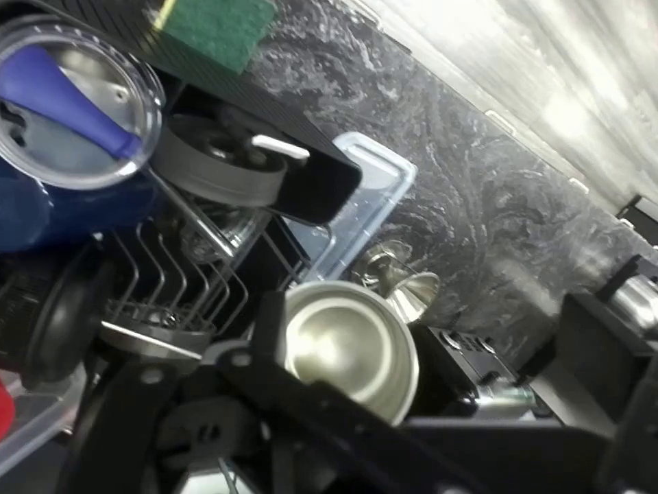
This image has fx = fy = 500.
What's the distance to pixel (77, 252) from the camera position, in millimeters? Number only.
322
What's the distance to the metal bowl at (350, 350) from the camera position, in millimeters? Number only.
327
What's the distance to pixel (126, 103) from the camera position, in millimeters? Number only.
282
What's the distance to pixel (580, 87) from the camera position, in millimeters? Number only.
2229
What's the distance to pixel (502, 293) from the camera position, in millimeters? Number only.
1052
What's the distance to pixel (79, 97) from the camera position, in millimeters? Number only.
266
